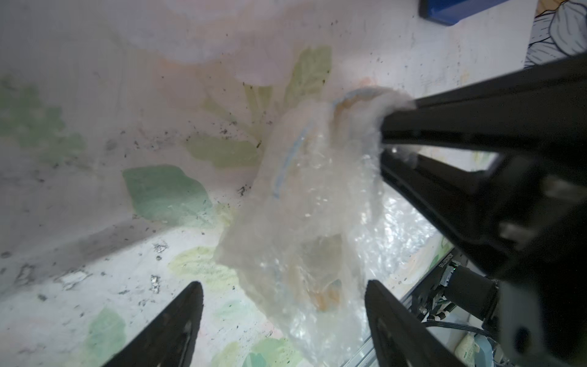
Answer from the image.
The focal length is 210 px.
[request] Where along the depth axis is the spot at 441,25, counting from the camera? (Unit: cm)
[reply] 20.6 centimeters
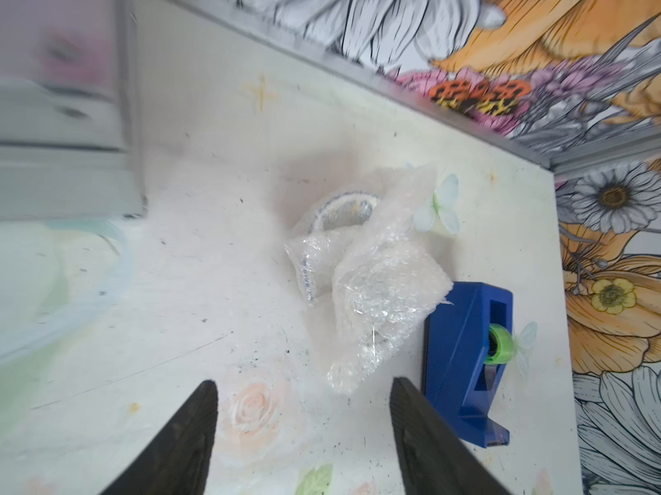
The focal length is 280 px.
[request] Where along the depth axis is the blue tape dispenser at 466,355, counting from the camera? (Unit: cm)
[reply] 29.1 centimeters
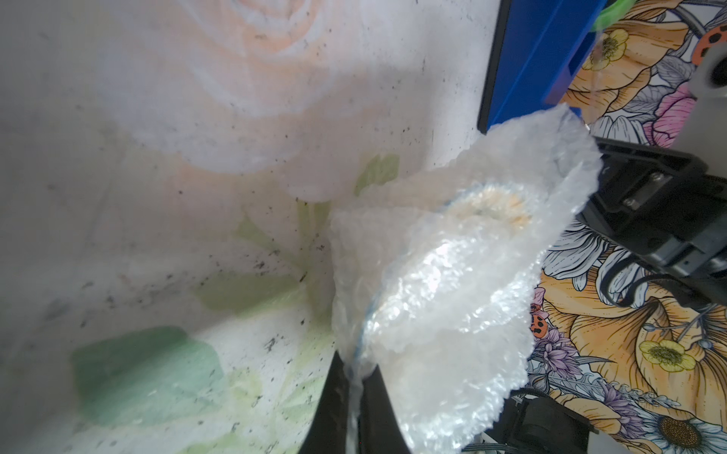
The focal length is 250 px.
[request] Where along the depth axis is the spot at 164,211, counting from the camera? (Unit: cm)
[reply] 7.1 centimeters
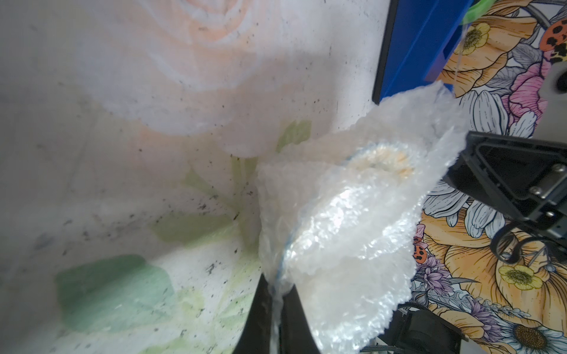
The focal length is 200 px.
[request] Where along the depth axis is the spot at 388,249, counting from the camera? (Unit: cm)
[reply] 13.6 centimeters
